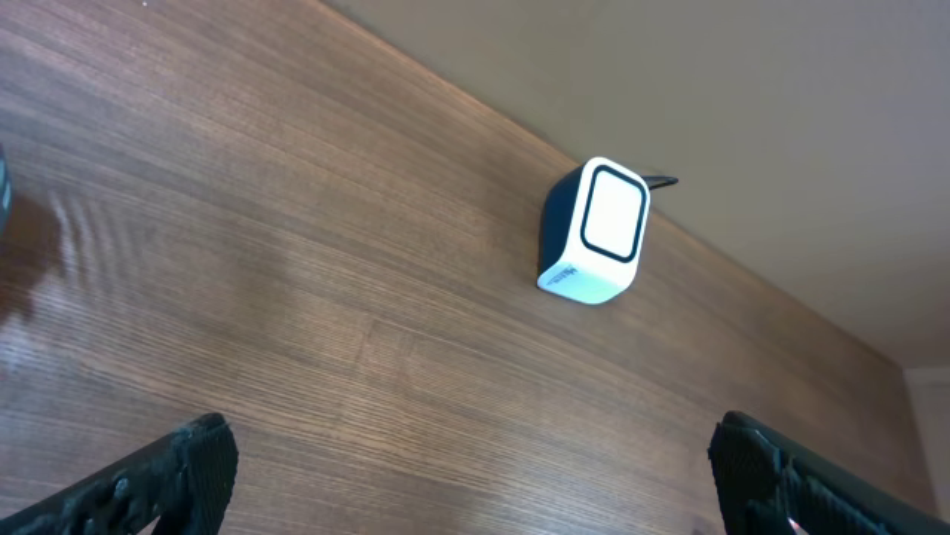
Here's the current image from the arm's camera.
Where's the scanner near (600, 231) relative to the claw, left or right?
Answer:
Right.
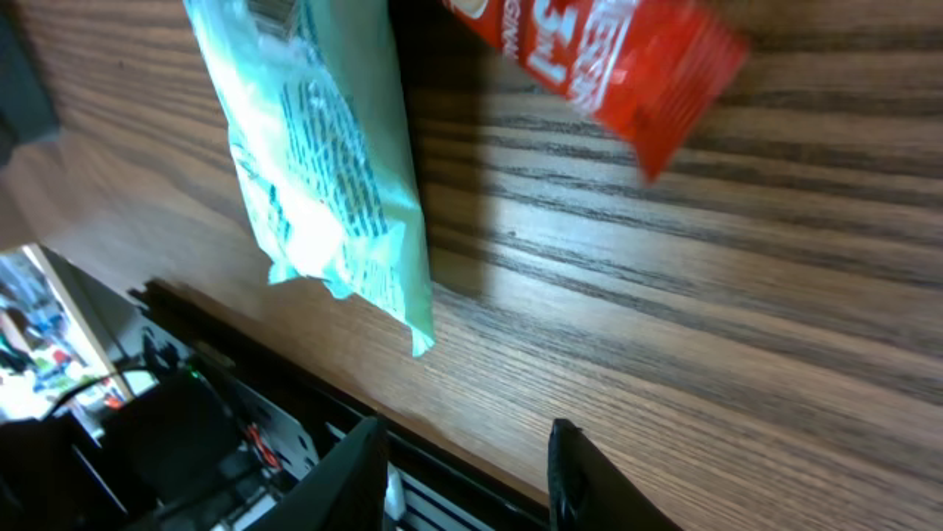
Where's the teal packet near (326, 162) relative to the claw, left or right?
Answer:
Left.
